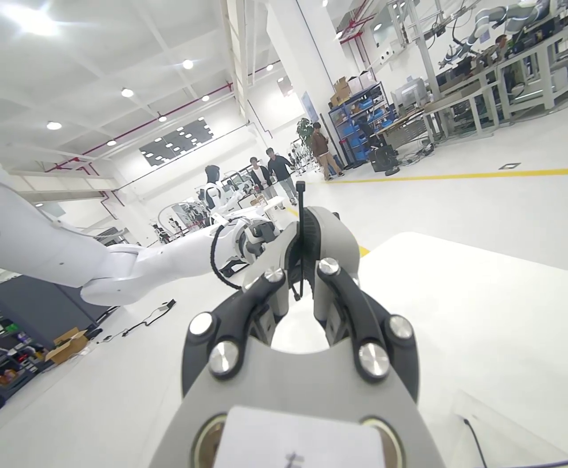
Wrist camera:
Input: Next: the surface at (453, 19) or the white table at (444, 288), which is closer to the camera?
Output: white table at (444, 288)
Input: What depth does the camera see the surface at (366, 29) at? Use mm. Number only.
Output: 5757
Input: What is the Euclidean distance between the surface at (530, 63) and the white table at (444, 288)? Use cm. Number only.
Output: 414.8
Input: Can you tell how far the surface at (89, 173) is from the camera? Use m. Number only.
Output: 6.102
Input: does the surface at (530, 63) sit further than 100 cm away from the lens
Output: yes
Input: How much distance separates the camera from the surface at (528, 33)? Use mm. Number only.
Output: 2381
